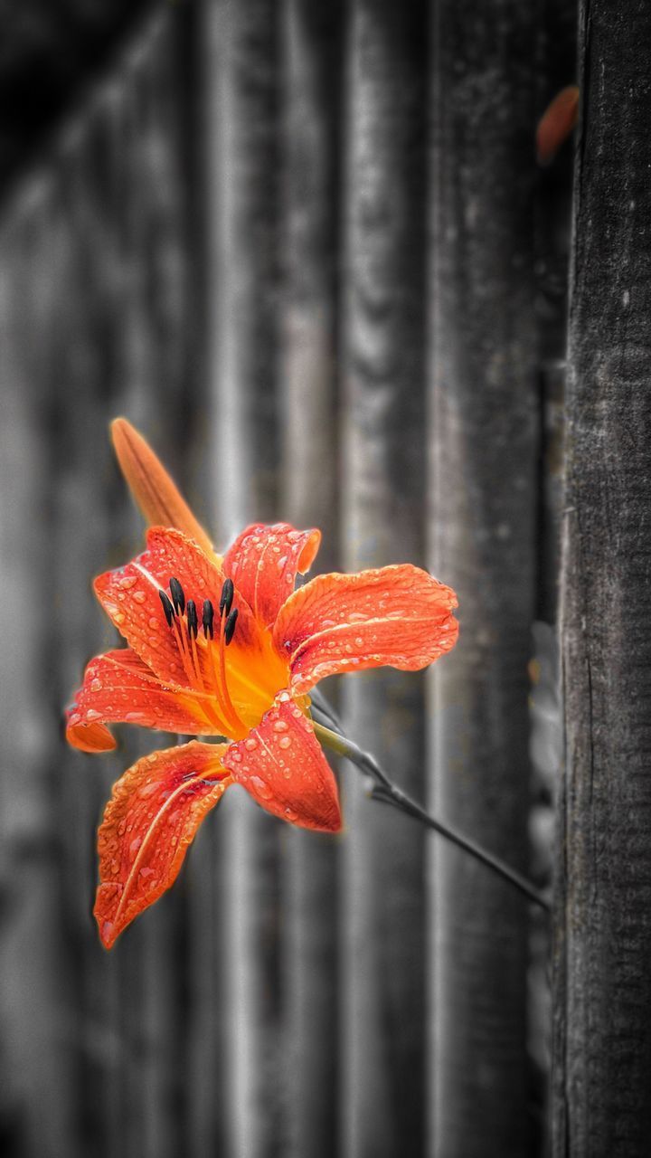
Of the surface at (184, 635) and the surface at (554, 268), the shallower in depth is the surface at (184, 635).
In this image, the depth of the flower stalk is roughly 252 mm.
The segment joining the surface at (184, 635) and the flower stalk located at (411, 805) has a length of 71 mm.
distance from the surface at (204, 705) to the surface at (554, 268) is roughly 199 mm
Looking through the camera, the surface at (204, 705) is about 243 mm away.
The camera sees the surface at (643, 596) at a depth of 251 mm.
